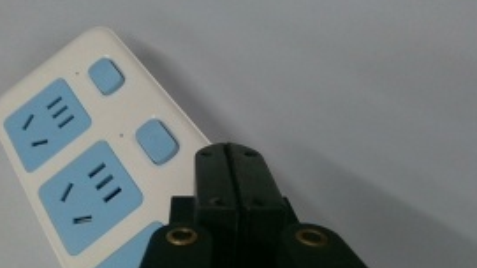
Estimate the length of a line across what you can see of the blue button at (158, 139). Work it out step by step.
Physical size ≈ 1.1 cm
Endpoints: (146, 150), (167, 132)
Size in the image = √((167 - 146)² + (150 - 132)²) = 28 px
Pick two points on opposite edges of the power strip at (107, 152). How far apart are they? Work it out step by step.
Physical size ≈ 6.9 cm
Endpoints: (35, 211), (171, 100)
Size in the image = √((171 - 35)² + (211 - 100)²) = 176 px
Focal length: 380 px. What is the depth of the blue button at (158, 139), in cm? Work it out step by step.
Depth = focal length × physical size / size in the image = 380 × 1.1 / 28 = 14.9 cm
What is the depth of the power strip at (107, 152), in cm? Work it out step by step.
Depth = focal length × physical size / size in the image = 380 × 6.9 / 176 = 14.9 cm
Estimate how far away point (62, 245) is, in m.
0.14
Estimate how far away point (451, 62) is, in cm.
15.7
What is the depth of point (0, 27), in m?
0.24
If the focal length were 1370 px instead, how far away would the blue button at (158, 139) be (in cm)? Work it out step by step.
Depth = focal length × physical size / size in the image = 1370 × 1.1 / 28 = 53.8 cm
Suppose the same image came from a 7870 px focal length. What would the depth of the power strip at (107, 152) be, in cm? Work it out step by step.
Depth = focal length × physical size / size in the image = 7870 × 6.9 / 176 = 308.5 cm
